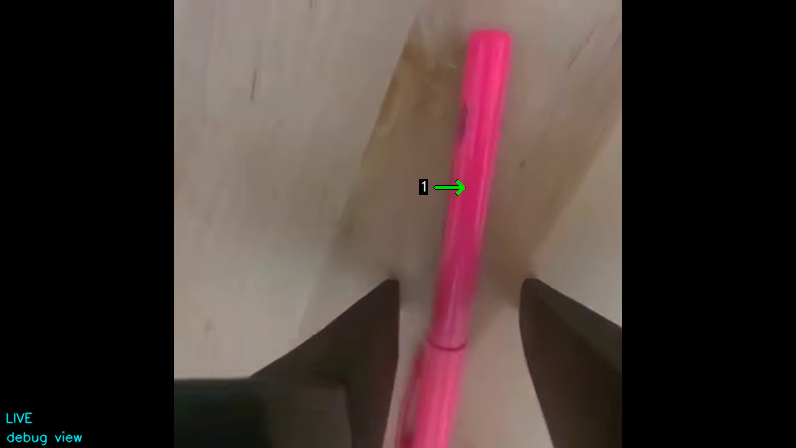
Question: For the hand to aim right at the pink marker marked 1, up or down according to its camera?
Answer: up

